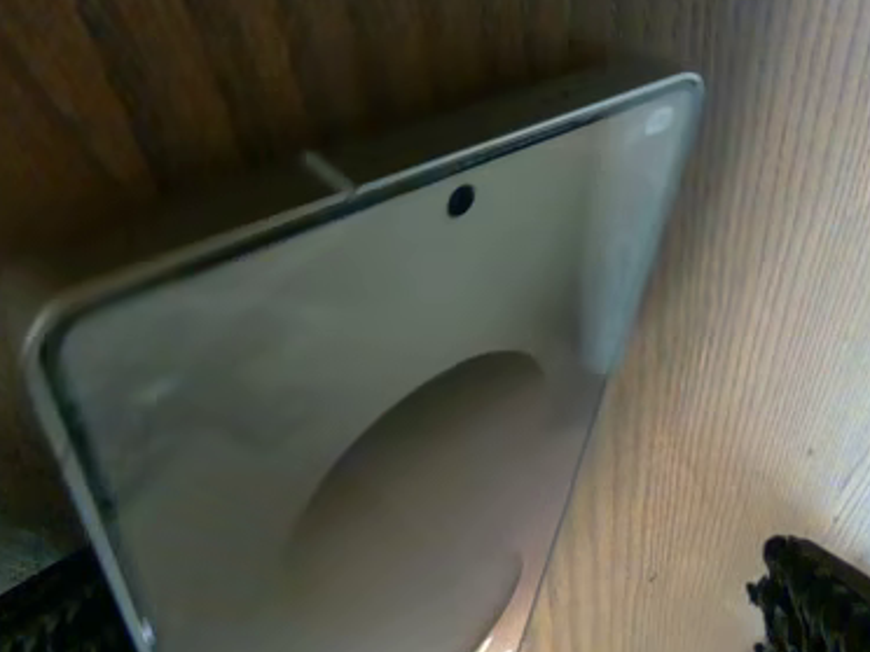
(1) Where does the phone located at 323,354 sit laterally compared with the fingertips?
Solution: Left: 1.3 centimetres.
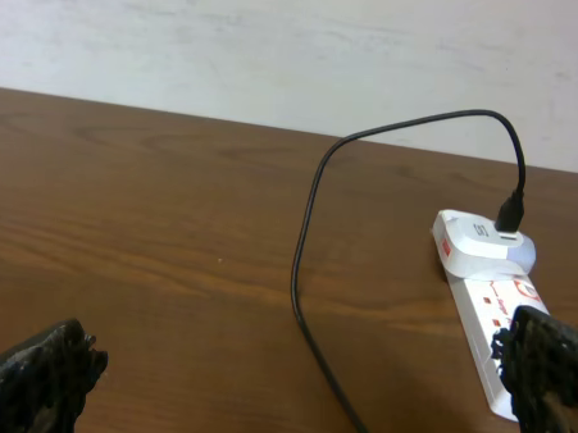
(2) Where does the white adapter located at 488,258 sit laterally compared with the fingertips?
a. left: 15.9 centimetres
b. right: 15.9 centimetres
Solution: b
